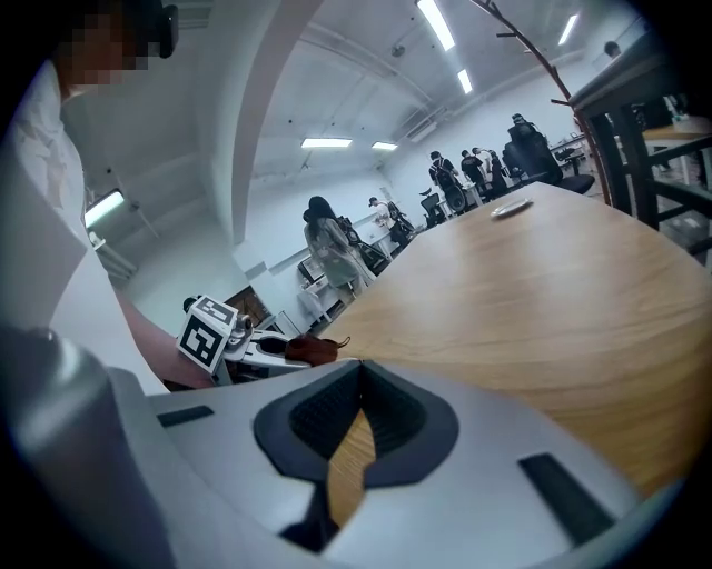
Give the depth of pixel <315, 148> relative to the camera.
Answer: about 2.61 meters
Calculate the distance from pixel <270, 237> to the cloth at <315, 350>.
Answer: about 3.09 meters
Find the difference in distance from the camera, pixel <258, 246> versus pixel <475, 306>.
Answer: about 2.38 meters
